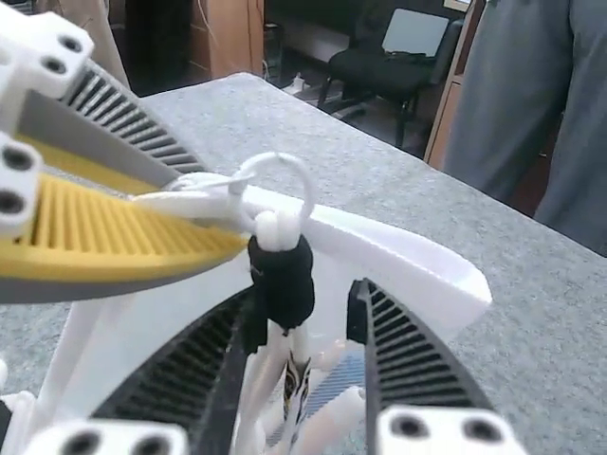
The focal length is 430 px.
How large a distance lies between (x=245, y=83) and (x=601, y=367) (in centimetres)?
64.8

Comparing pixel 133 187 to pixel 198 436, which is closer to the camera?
pixel 198 436

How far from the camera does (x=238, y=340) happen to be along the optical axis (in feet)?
0.353

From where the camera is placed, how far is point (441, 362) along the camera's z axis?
3.63 inches

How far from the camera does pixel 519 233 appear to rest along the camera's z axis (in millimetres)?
503

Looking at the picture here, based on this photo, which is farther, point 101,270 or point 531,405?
point 531,405

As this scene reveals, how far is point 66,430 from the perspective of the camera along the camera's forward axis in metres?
0.072

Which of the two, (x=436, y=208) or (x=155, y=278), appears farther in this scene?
(x=436, y=208)

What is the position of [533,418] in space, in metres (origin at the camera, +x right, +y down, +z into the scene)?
(0.181, 0.151, 0.331)

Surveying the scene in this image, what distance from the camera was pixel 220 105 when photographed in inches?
27.41

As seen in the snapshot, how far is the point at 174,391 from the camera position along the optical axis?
0.086 metres

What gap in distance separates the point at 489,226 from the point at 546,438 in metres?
0.250

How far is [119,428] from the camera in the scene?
0.073 m

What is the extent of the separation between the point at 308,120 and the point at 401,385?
621 mm

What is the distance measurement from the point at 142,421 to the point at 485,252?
45.8 centimetres

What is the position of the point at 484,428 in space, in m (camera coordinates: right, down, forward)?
(0.032, 0.036, 0.075)

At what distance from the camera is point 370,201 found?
529 mm

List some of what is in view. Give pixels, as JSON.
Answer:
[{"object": "pouch", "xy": [398, 257]}, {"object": "dark chair", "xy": [379, 57]}]
